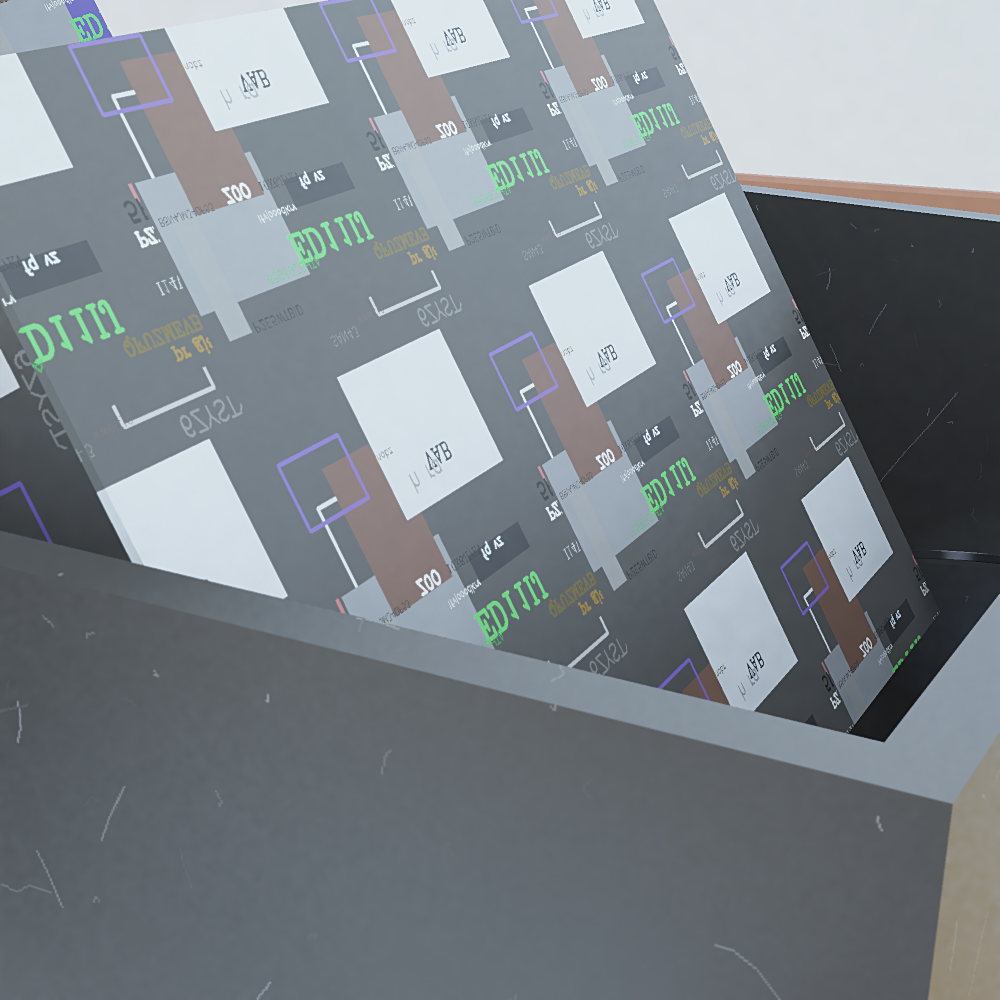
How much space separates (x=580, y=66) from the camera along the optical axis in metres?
0.384

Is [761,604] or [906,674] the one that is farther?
[906,674]

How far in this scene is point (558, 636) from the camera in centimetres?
31.0

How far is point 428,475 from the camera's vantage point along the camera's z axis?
29.6cm

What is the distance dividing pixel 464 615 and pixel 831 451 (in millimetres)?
150

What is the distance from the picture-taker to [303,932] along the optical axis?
208 mm

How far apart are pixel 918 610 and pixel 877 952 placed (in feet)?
0.843

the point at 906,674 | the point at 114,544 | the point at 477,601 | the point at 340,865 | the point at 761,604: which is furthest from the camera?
the point at 906,674

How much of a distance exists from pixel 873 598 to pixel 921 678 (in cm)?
8.1

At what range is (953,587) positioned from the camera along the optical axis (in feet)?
1.550

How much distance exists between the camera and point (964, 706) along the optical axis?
0.188 metres

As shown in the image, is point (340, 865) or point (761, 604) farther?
point (761, 604)

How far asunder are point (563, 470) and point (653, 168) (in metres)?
0.093

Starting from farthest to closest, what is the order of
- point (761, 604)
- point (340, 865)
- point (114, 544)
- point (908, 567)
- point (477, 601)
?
point (908, 567) → point (761, 604) → point (477, 601) → point (114, 544) → point (340, 865)

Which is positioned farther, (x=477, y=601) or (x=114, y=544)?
(x=477, y=601)

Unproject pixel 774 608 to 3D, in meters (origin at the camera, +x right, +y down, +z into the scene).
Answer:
(0.053, 0.021, 0.372)

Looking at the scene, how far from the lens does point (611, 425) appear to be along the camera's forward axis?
0.346m

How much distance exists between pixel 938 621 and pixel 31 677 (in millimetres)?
306

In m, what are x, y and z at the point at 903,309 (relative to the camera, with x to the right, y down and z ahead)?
(0.096, -0.045, 0.459)

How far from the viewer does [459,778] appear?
0.633ft

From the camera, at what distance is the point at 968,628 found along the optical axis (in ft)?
1.554

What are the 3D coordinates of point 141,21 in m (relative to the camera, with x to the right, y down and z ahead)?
(-0.730, -0.975, 3.945)

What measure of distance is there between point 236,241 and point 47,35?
224mm
